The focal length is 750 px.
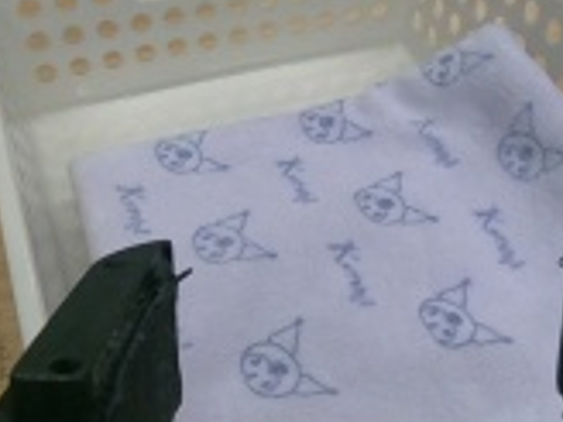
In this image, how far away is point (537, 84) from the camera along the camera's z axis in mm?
275

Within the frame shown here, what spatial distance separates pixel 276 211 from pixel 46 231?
0.08 meters

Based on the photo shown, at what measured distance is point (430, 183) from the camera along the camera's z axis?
277mm

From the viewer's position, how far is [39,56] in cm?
32.6

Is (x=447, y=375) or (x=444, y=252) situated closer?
(x=447, y=375)

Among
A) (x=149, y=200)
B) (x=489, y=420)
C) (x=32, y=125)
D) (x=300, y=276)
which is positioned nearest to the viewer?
(x=489, y=420)

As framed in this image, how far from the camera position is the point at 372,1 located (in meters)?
0.37

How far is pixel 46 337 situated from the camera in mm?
77

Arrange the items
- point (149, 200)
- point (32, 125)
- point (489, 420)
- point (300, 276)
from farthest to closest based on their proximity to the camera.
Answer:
point (32, 125)
point (149, 200)
point (300, 276)
point (489, 420)

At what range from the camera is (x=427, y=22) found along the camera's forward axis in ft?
1.20

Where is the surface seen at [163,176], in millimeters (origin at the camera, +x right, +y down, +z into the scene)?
(-44, -12, 279)

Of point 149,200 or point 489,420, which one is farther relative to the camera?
point 149,200

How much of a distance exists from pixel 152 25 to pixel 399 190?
141 mm

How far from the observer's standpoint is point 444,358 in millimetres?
227

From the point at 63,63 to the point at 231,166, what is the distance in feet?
0.34

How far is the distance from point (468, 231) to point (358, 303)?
0.170 feet

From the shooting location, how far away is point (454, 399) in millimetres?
218

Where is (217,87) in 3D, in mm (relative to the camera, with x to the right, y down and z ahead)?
(-30, -59, 361)

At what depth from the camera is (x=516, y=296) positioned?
243 millimetres

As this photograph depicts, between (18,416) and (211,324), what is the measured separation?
0.16 m

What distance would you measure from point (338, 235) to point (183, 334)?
0.214 ft

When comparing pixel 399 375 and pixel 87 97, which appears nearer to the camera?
pixel 399 375

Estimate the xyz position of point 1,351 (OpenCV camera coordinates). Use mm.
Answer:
(-97, 49, 258)
